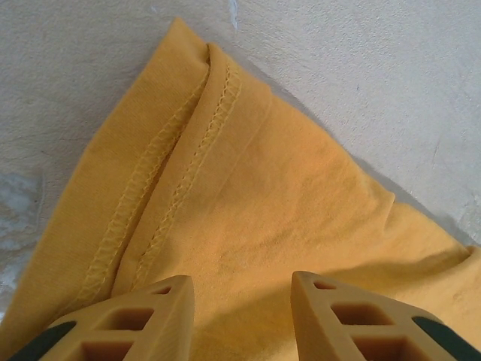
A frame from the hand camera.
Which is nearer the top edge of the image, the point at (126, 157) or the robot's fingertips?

The point at (126, 157).

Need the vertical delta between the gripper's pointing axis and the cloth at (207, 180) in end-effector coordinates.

Up: 1 in.

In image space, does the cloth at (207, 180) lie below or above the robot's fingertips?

Above.

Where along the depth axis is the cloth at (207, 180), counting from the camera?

4 in.

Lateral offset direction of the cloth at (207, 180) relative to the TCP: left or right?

Left.

